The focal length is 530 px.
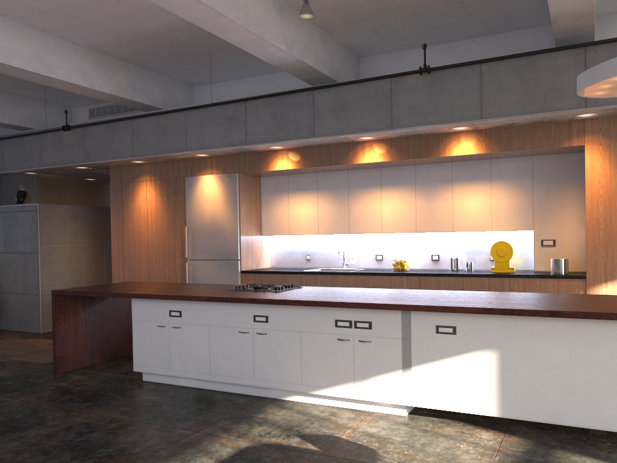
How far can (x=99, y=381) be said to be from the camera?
18.9ft

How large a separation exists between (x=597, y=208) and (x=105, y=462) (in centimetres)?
514

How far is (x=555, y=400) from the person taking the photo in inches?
154

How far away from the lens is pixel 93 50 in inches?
271

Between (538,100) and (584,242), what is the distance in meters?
1.83

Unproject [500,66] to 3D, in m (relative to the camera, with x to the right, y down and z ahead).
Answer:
(1.77, -1.84, 5.58)

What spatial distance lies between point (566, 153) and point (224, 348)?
14.6 feet

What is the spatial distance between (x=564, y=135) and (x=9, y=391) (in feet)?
20.9

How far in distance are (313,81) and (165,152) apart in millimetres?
2409

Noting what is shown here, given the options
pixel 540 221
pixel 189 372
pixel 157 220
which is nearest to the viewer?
pixel 189 372

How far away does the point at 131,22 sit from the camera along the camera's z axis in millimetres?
6006

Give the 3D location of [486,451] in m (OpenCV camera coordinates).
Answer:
(1.08, 1.45, 3.71)

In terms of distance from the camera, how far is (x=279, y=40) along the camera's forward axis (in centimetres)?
548

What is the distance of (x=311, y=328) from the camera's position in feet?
15.7

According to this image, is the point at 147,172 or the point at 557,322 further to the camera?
the point at 147,172

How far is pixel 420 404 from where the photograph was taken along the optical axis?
435cm

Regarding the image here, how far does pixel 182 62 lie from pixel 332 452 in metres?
5.80

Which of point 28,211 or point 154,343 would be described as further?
point 28,211

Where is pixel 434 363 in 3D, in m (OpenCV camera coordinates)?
(0.83, 0.97, 4.30)

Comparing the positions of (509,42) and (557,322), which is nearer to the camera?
(557,322)

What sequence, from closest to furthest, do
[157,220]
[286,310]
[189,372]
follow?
[286,310] < [189,372] < [157,220]

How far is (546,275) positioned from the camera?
19.3 feet

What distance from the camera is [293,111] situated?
6664 millimetres
